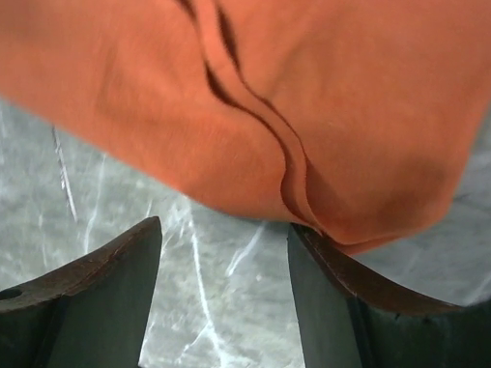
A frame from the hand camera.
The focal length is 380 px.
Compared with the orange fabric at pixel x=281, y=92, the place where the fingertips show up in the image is lower.
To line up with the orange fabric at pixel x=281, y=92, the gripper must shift right.
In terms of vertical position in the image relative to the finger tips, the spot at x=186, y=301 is further down.
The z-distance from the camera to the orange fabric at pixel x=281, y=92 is 12.2 centimetres.
